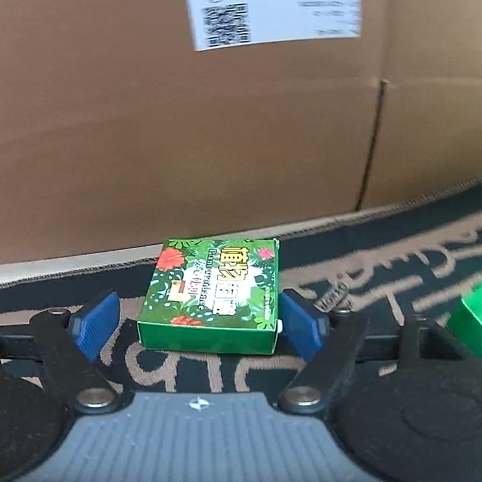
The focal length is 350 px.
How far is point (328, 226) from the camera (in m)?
0.212
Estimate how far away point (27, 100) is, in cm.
14.5
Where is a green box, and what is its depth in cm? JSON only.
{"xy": [212, 291], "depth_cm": 14.6}
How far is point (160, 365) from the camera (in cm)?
14.9
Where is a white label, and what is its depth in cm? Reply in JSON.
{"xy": [241, 1], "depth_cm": 12.9}
